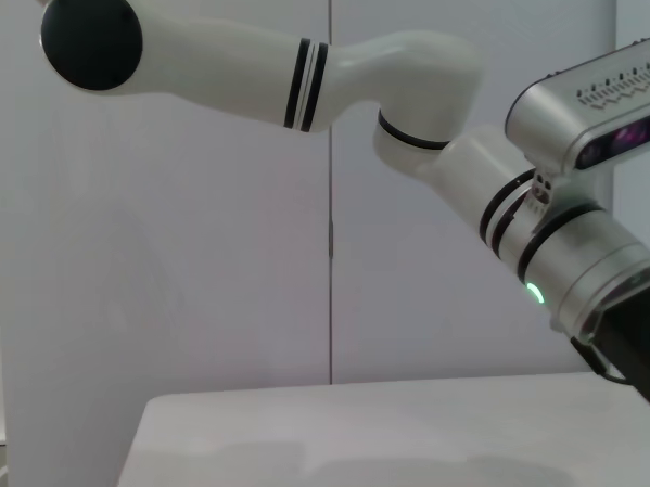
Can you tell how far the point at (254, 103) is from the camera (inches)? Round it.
18 inches
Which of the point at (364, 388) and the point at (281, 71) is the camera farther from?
The point at (364, 388)
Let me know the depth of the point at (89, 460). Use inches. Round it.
32 inches
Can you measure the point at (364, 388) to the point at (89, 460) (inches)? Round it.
14 inches
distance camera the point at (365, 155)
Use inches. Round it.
32 inches
